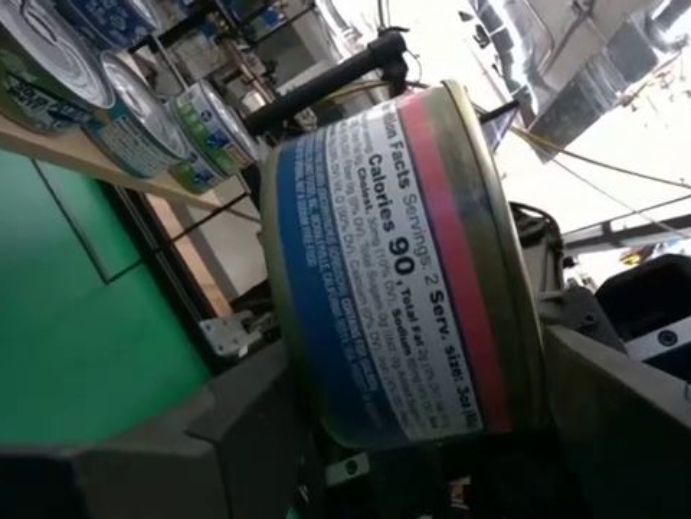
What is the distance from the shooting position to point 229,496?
2.45 inches

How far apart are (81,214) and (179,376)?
0.704ft

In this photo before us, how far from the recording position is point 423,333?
0.082 meters

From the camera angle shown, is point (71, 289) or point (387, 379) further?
point (71, 289)

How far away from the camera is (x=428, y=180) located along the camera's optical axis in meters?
0.084

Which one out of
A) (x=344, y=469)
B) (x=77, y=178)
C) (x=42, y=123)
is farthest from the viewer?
(x=77, y=178)

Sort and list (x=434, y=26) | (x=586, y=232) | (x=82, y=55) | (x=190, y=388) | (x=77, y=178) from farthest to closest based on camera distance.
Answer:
(x=434, y=26), (x=586, y=232), (x=77, y=178), (x=190, y=388), (x=82, y=55)

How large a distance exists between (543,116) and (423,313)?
4.141 meters

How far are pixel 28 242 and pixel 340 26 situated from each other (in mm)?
4858

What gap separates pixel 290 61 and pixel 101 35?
4.962 meters

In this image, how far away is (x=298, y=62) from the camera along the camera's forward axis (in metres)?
4.900

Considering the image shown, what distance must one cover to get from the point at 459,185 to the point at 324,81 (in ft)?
3.354

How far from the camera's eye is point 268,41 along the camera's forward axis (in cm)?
489.1

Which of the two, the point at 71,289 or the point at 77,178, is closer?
the point at 71,289

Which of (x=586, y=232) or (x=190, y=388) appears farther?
(x=586, y=232)

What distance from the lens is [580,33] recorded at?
328.9 centimetres

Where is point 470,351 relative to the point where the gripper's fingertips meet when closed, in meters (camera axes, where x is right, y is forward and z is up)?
(0.002, -0.025, 0.004)

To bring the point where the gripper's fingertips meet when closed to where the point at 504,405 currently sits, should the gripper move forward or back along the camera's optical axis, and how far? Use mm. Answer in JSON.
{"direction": "back", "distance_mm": 21}

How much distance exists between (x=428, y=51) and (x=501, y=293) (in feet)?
14.665

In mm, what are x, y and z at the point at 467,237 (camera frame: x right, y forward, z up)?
(21, 80, 4)

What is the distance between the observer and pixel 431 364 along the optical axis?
84 mm

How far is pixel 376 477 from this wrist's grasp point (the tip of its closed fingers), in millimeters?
94

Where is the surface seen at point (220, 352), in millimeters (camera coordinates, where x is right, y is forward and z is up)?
(-156, 607, -118)

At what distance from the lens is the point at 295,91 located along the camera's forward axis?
3.380 feet

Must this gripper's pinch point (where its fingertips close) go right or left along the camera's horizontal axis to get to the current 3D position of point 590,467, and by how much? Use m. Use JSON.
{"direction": "right", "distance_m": 0.024}

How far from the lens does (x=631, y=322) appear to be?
180mm

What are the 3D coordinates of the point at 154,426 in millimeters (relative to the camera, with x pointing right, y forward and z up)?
(-25, 65, -22)
